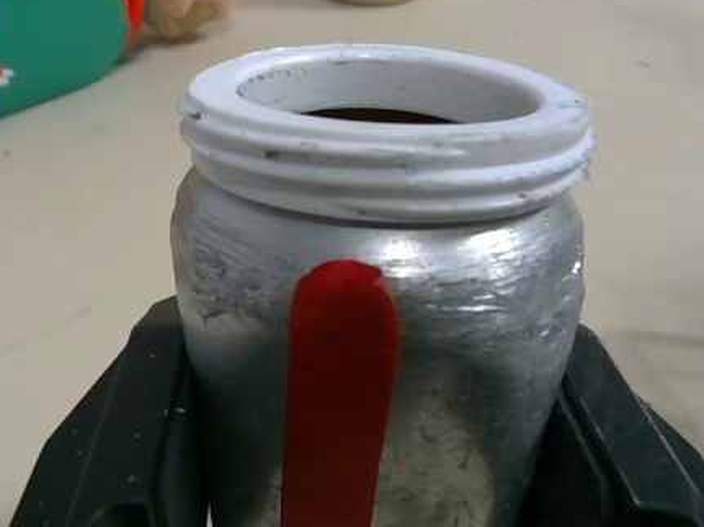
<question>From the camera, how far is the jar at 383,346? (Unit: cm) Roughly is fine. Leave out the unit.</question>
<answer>6</answer>
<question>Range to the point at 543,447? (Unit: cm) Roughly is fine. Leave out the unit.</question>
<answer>7</answer>
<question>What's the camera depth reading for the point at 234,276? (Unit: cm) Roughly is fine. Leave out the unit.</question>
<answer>6</answer>
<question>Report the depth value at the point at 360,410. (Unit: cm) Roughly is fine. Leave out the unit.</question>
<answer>6</answer>
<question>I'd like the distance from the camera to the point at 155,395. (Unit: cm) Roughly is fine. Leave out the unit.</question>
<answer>7</answer>
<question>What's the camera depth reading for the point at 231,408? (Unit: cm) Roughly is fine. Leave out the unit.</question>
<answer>7</answer>
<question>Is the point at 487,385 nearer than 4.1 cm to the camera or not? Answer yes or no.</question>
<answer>no</answer>
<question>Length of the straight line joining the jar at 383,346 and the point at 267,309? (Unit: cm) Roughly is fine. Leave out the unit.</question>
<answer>1</answer>
